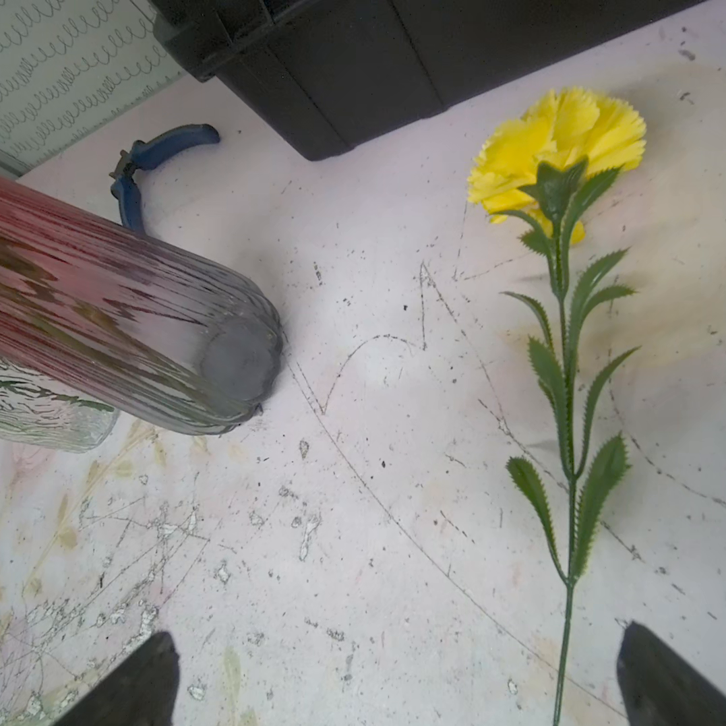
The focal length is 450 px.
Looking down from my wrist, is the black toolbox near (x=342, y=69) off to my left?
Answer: yes
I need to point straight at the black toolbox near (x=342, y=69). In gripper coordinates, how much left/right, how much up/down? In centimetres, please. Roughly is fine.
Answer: left by 3; up by 13
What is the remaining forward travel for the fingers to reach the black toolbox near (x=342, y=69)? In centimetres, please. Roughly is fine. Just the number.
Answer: 24
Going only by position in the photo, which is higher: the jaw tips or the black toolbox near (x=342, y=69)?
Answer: the black toolbox near (x=342, y=69)
